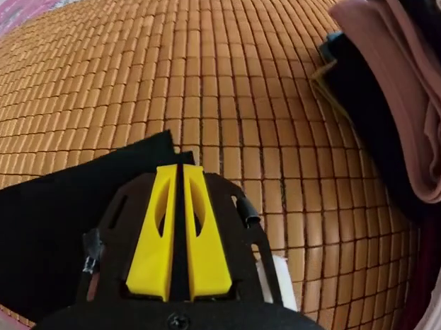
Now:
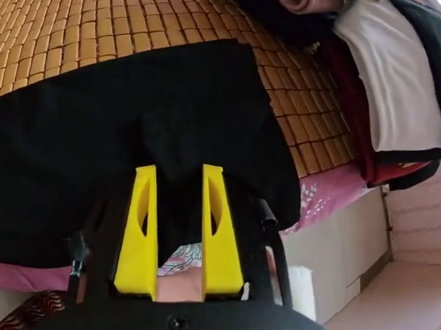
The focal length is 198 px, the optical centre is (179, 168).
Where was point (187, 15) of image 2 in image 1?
[291, 150]
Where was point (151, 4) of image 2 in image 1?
[249, 120]
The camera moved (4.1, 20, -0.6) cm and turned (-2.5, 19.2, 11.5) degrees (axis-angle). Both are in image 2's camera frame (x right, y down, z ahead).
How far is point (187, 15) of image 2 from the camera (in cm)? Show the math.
In image 1: (291, 150)
Lens distortion: too large to triangulate
Estimated depth ≈ 27.7 cm
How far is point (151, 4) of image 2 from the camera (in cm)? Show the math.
In image 1: (249, 120)
Lens distortion: too large to triangulate
Estimated depth ≈ 27.9 cm
